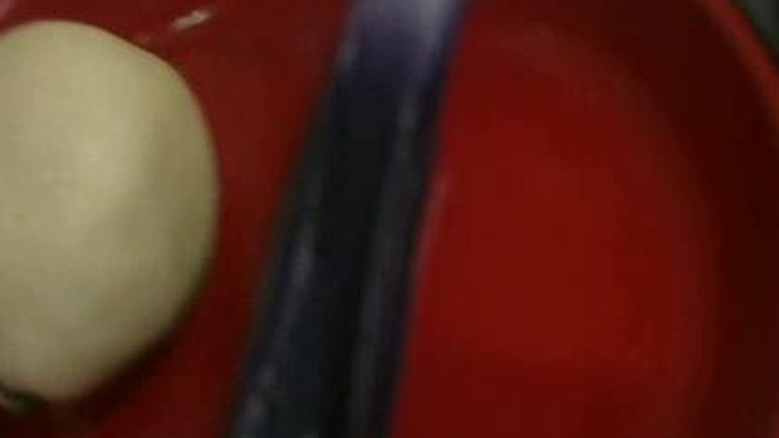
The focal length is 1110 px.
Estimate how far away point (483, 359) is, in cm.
30.0
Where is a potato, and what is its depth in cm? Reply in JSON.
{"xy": [56, 210], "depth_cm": 25.7}
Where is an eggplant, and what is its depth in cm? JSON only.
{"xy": [343, 284], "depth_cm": 26.7}
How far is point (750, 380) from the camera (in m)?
0.275
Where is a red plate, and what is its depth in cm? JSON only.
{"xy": [610, 304], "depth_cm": 30.0}
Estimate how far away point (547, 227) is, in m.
0.306
